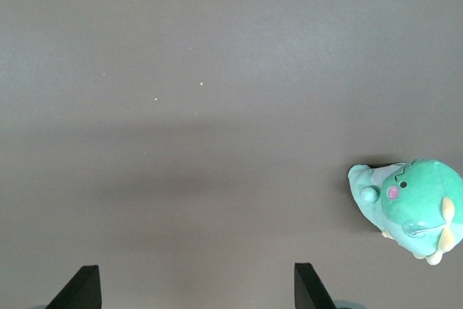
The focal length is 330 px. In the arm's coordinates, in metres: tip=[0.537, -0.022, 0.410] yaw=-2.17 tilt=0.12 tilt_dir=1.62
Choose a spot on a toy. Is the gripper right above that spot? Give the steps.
Toy: at (419, 201)
Where the gripper would land: (234, 138)
Offset right in the picture ≈ 0.232 m
Offset up in the picture ≈ -0.050 m
Picture right, in the arm's axes = (cos(yaw), sin(yaw)) = (cos(-2.17), sin(-2.17)) = (-0.564, -0.826)
Picture up, in the arm's axes = (-sin(yaw), cos(yaw)) = (0.826, -0.564)
Move = offset right × picture right + offset up × picture up = 0.232 × (-0.564, -0.826) + (-0.050) × (0.826, -0.564) = (-0.172, -0.163) m
Target = tip + move = (0.537, -0.022) + (-0.172, -0.163) = (0.365, -0.185) m
Distance to move = √((-0.172)² + (-0.163)²) = 0.237 m
Lined up (within 0.02 m)? 0.237 ≥ 0.02, so no
